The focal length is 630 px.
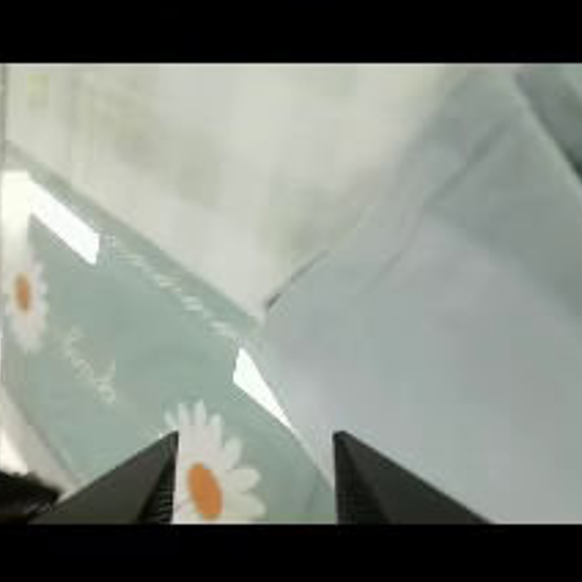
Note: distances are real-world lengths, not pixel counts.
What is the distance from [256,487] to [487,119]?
0.246 meters

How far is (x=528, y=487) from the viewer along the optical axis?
0.798 feet

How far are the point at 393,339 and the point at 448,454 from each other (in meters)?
0.054

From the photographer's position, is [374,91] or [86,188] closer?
[374,91]

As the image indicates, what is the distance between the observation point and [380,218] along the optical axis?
28.2 centimetres

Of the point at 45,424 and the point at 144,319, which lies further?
the point at 45,424

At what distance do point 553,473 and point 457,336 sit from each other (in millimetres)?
62

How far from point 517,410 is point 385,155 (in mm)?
118

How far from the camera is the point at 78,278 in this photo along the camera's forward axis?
0.541 metres

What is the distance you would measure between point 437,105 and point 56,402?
1.663 feet

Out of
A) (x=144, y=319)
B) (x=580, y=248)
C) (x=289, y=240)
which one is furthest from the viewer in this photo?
(x=144, y=319)

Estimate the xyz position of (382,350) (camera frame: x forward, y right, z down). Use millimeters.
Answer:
(289, 42, 27)

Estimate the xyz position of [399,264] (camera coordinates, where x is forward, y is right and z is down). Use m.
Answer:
(0.277, 0.047, -0.011)

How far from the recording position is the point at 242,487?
1.272 feet

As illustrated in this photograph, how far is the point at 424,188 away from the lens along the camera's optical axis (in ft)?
0.867

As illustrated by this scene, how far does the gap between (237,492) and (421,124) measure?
0.823ft

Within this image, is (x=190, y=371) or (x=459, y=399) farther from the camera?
(x=190, y=371)

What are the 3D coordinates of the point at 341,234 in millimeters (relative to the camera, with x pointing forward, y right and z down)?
(300, 24, -26)

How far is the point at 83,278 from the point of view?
0.533 meters

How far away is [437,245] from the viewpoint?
0.860 ft

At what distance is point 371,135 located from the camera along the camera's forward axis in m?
0.281

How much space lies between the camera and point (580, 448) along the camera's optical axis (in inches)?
8.93

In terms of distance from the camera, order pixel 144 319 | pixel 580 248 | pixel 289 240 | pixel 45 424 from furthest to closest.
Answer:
pixel 45 424 > pixel 144 319 > pixel 289 240 > pixel 580 248
